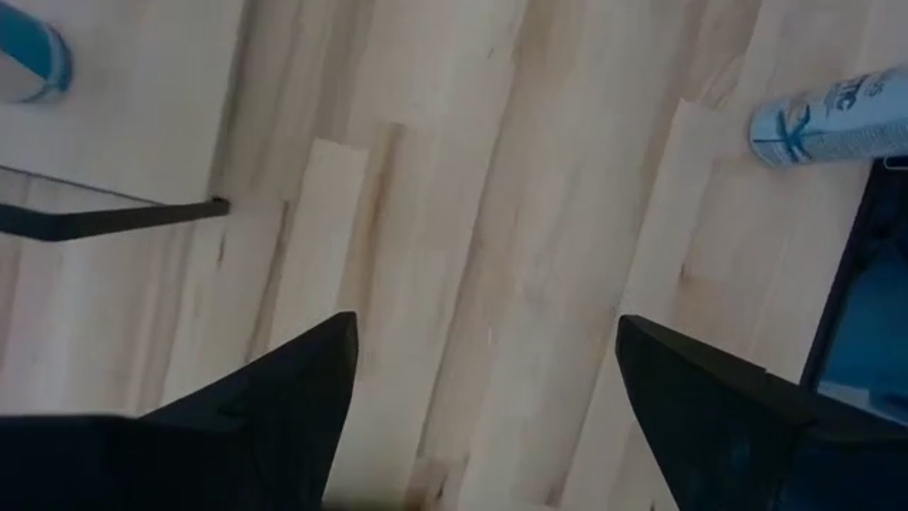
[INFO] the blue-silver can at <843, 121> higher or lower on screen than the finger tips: higher
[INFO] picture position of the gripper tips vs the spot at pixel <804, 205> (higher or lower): lower
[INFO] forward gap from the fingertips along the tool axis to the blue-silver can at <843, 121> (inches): 8.7
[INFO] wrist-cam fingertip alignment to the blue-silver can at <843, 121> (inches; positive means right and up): 9.7, 1.5
